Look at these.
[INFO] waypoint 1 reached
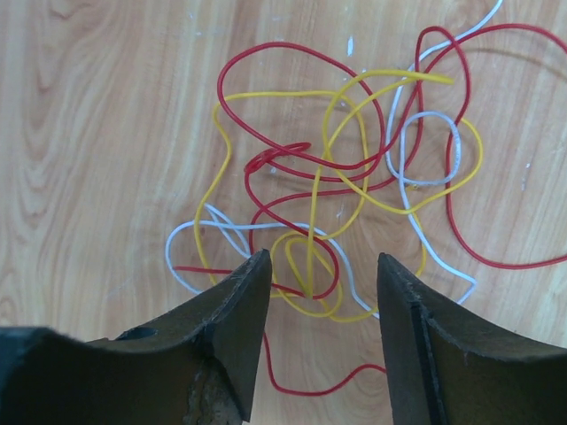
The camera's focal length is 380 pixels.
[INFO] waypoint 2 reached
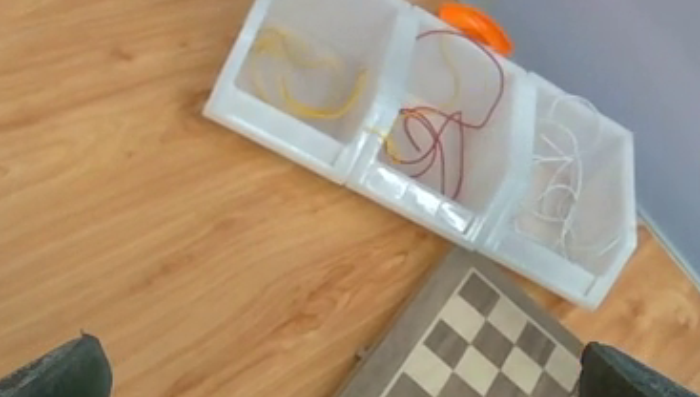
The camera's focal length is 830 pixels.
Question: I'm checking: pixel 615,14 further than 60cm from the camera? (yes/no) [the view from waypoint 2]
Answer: Yes

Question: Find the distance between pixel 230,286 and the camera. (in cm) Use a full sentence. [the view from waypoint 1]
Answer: The depth of pixel 230,286 is 10.7cm.

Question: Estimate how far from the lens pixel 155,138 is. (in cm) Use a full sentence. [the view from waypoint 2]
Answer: From the lens, pixel 155,138 is about 62.1cm away.

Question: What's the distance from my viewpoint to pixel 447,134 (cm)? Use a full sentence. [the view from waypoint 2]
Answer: The z-distance from the camera to pixel 447,134 is 75.2cm.

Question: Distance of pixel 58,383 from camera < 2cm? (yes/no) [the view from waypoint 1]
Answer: No

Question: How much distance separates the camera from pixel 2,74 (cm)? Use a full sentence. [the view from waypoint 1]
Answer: The camera sees pixel 2,74 at a depth of 23.2cm.

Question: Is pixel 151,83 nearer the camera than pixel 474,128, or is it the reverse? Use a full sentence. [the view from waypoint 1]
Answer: Comparing pixel 151,83 with pixel 474,128, the nearer to the camera is pixel 474,128.

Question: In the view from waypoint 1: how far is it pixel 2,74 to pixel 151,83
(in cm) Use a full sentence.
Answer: Pixel 151,83 lies at a distance from pixel 2,74 of about 9.2cm.

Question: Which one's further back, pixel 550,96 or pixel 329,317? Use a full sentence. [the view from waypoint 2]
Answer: Seen from the camera, of pixel 550,96 and pixel 329,317 the further one is pixel 550,96.

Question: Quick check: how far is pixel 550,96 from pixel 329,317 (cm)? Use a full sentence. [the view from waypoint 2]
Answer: Measured in 3D, the distance from pixel 550,96 to pixel 329,317 is 30.2cm.

